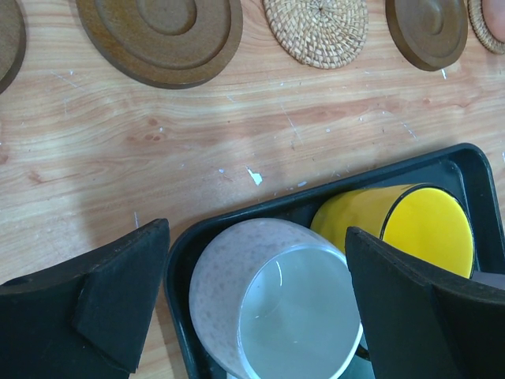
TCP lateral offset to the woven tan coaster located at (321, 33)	right by 0.051 m
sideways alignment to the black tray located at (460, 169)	right by 0.220 m
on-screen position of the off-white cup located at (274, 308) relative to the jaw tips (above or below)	below
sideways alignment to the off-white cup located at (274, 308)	right by 0.013 m
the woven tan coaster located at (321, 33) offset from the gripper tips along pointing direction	0.192 m
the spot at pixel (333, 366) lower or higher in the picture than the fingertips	lower
